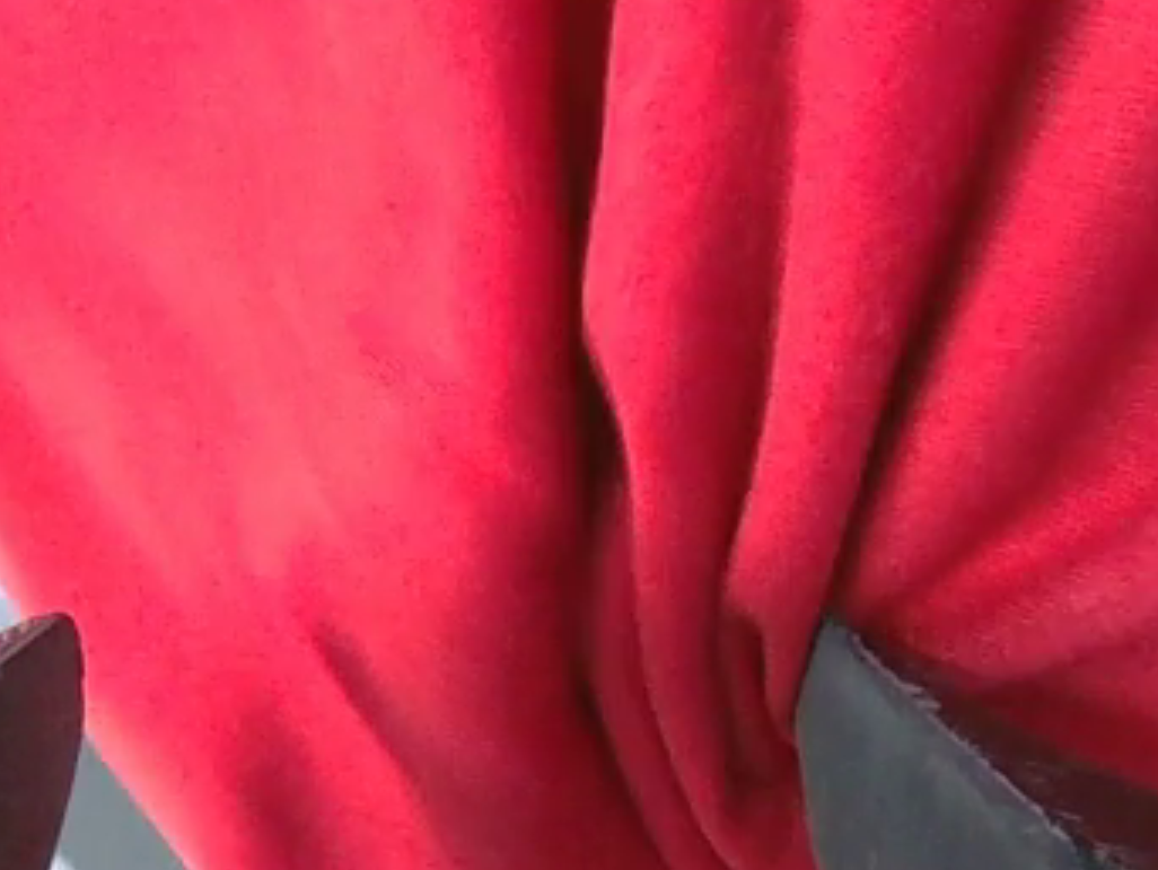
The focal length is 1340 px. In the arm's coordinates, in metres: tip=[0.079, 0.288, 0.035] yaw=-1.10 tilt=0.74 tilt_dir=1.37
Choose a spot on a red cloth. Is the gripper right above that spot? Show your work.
Red cloth: pixel (479, 201)
Going straight down, the gripper lands at: (481, 614)
Offset right in the picture: about -0.001 m
Offset up in the picture: about 0.048 m
Picture right, in the arm's axes = (cos(yaw), sin(yaw)) = (cos(-1.10), sin(-1.10)) = (0.454, -0.891)
Picture up, in the arm's axes = (-sin(yaw), cos(yaw)) = (0.891, 0.454)
Move = offset right * picture right + offset up * picture up = -0.001 * (0.454, -0.891) + 0.048 * (0.891, 0.454) = (0.042, 0.023) m
Goal = tip + move = (0.079, 0.288) + (0.042, 0.023) = (0.121, 0.311) m
Length of the move = sqrt(0.042^2 + 0.023^2) = 0.048 m
Lined up (within 0.02 m)? 0.048 >= 0.02, so no
